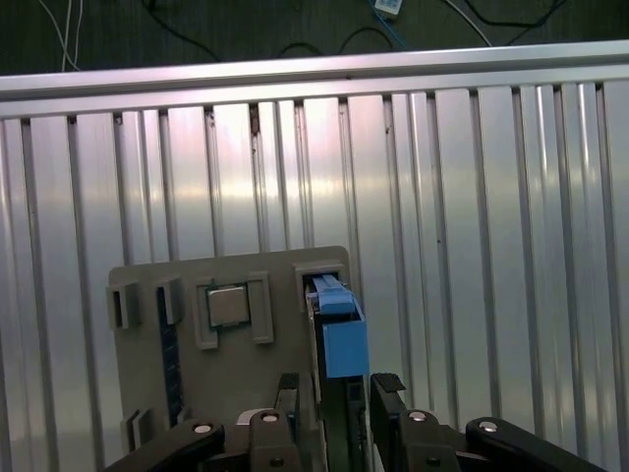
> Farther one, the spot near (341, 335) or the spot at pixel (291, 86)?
the spot at pixel (291, 86)
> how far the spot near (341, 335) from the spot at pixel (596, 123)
13.4 inches
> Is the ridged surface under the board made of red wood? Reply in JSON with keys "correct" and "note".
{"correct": false, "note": "The ridged surface is silver and looks like metal, not red wood."}
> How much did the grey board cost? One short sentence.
I can't tell the price of the grey board from a photo.
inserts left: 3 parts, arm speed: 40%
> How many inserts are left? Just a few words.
3 parts left
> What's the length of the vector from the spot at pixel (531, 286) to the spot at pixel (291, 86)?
11.3 inches
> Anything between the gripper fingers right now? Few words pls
A dark, narrow part with a blue end
